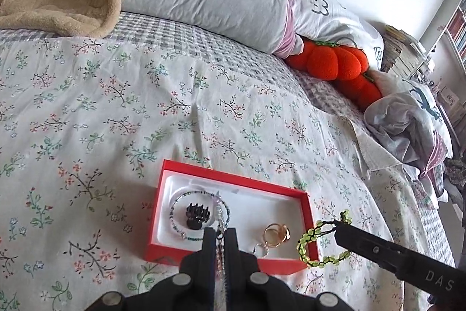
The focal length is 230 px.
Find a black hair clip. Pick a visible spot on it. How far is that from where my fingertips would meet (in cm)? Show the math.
Where the fingertips would meet: pixel (218, 237), depth ≈ 13.1 cm
Black hair clip: pixel (196, 214), depth ≈ 21.1 cm
Forward = object depth - fingertip depth = 21.1 - 13.1 = 8.0 cm
Right of the fingertips ≈ -2.0 cm
Down from the fingertips ≈ -0.1 cm
Distance = √(forward² + right² + down²) = √(8.0² + (-2.0)² + (-0.1)²) = 8.2 cm
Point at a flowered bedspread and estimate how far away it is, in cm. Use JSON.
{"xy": [54, 137], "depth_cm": 23.9}
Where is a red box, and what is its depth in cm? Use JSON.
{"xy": [166, 248], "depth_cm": 17.6}
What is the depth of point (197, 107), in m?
0.39
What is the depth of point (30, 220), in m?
0.17
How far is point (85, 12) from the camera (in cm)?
34.1
